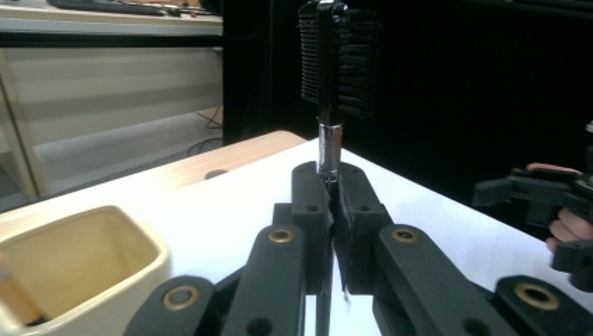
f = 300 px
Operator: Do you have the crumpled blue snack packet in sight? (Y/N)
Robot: N.
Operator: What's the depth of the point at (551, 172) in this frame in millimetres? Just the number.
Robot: 300
